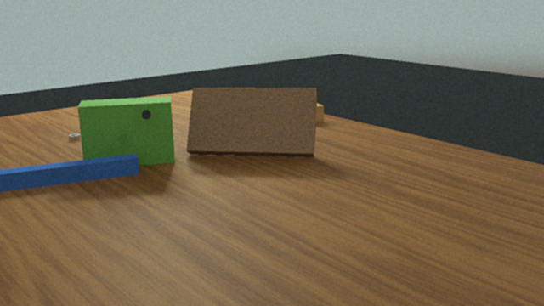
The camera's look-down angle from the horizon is 16°.
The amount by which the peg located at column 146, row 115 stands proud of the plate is 7 millimetres.
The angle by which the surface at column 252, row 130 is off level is 59°.
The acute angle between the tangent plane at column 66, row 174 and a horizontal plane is 90°.
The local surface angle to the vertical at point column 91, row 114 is 0°.
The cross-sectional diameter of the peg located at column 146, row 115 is 10 millimetres.
